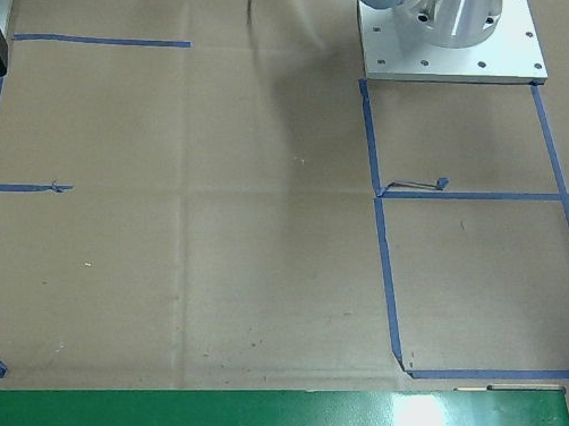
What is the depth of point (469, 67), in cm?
108.7
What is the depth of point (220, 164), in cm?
99.5
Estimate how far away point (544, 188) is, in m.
1.000
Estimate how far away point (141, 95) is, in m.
1.039
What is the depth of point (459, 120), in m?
1.050
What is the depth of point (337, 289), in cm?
91.3
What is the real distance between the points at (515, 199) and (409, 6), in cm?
31.2
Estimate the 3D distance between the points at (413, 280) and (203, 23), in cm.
47.4
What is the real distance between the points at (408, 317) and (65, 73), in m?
0.552
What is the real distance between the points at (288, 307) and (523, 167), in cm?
37.5
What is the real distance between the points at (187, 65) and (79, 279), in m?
0.352
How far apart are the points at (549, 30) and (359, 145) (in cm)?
37.0
